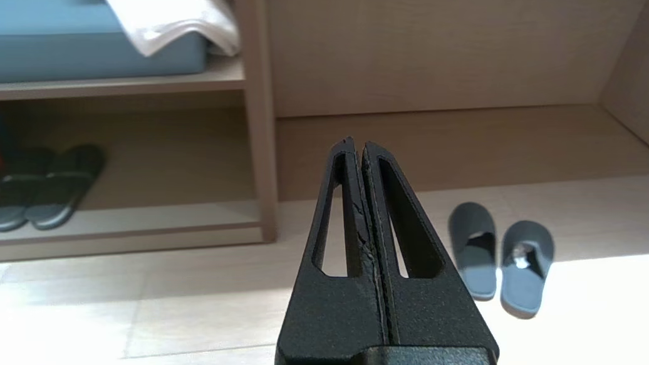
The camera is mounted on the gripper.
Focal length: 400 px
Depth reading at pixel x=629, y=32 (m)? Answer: Around 1.26 m.
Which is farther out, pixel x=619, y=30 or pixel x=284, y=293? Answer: Pixel x=619, y=30.
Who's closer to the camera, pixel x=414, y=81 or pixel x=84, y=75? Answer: Pixel x=84, y=75.
